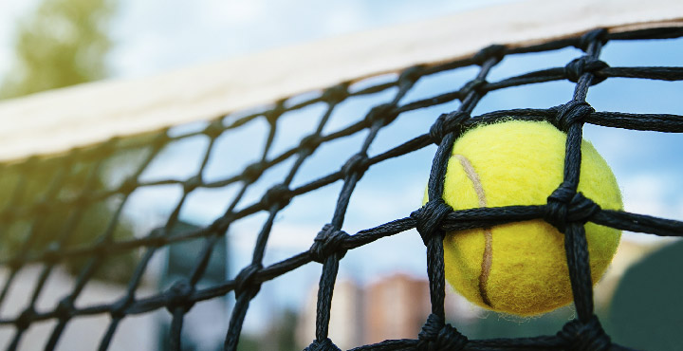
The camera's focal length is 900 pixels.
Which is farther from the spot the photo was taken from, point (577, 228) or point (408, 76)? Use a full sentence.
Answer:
Measured from the camera, the farther of point (577, 228) and point (408, 76) is point (408, 76).
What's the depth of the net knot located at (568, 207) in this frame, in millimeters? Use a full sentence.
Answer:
In camera coordinates, the net knot located at (568, 207) has a depth of 289 mm.
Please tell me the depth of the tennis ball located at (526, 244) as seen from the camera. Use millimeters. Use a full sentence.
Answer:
In camera coordinates, the tennis ball located at (526, 244) has a depth of 302 mm.
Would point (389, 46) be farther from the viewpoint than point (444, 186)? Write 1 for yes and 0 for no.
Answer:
1
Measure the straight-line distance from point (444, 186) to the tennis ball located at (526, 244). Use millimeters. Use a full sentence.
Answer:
The tennis ball located at (526, 244) lies at a distance from point (444, 186) of about 38 mm.
